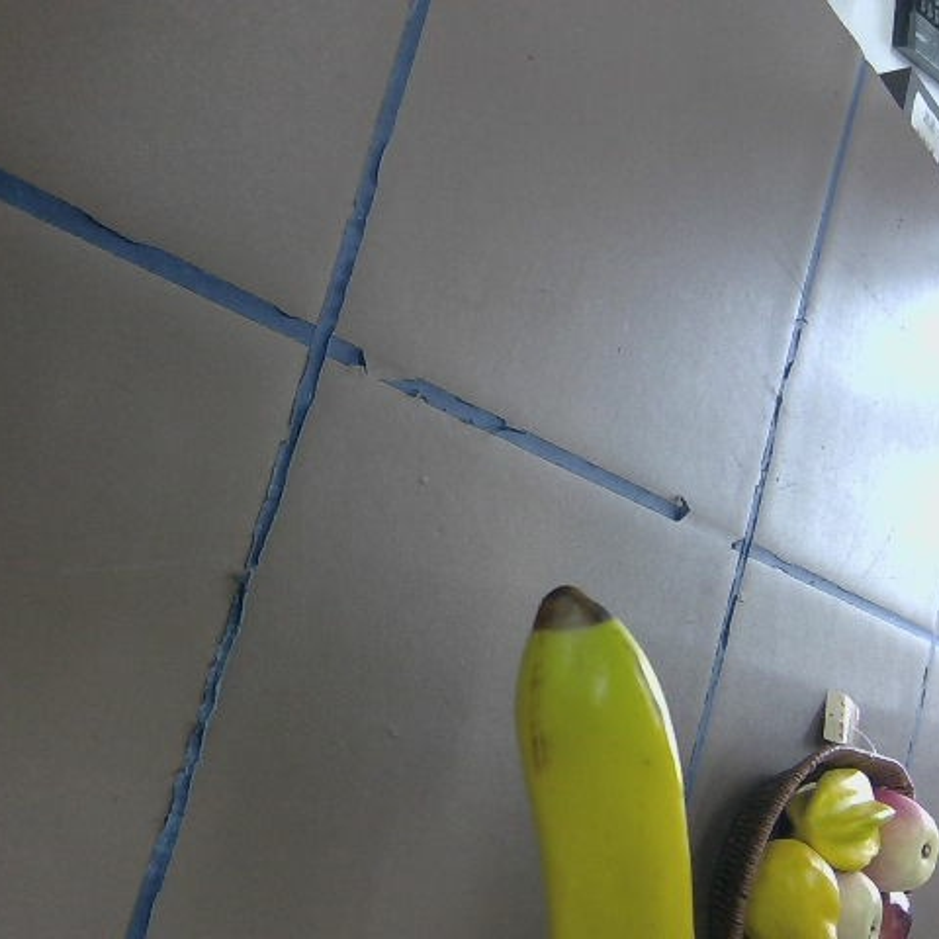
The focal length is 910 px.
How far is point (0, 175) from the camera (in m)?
0.308
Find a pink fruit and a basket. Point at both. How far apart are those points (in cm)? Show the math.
Pink fruit: pixel (904, 865), depth ~ 69.8 cm
Basket: pixel (760, 812), depth ~ 64.2 cm
Offset in the image plane ~ 14.7 cm
Depth offset = 69.8 - 64.2 = 5.6 cm
Straight-line distance = sqrt(offset in the image plane**2 + depth offset**2) = sqrt(14.7**2 + 5.6**2) = 15.7 cm
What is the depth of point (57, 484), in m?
0.330
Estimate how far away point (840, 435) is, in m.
0.737
